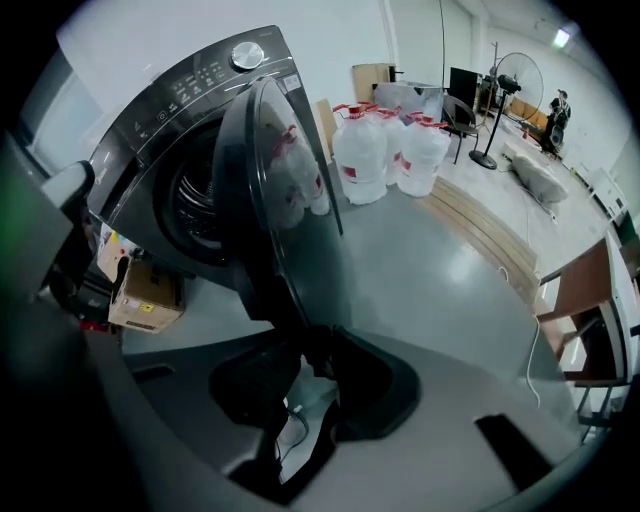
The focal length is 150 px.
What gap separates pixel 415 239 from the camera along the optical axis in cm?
76.4

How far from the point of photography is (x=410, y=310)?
0.598 m

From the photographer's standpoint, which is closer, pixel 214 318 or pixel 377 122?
pixel 377 122

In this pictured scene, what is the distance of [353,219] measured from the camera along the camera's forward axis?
889 millimetres

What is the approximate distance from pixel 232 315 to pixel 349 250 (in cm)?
80.0

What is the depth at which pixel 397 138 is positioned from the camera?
754 mm

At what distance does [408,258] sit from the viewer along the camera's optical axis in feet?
2.356

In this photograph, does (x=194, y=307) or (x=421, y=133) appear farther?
(x=194, y=307)

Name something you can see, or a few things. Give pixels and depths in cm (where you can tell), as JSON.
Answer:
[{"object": "matt cardboard box", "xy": [145, 295]}, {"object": "translucent plastic water jugs", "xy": [385, 151]}, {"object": "washing machine", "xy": [175, 101]}, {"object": "grey floor", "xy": [430, 271], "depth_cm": 66.3}]

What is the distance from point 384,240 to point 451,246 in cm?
40.1

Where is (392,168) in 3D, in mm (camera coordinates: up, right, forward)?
(599, 491, 927)

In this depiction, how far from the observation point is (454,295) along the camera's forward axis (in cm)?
58.0

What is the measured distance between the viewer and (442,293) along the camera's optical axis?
1.965 ft

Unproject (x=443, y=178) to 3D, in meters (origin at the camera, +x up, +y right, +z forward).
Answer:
(0.693, 1.112, 1.090)

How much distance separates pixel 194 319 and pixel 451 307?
1546mm

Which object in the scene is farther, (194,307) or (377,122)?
(194,307)

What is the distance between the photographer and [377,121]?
0.605 meters

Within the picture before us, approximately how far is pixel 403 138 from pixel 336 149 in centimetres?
47.6
